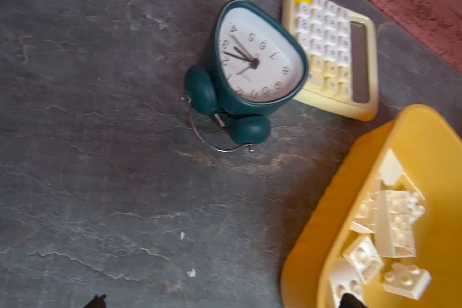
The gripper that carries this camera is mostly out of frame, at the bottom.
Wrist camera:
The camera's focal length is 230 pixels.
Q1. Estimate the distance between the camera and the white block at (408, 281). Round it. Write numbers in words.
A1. twenty-three centimetres

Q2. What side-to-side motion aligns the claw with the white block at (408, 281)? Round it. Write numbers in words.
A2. right by eighteen centimetres

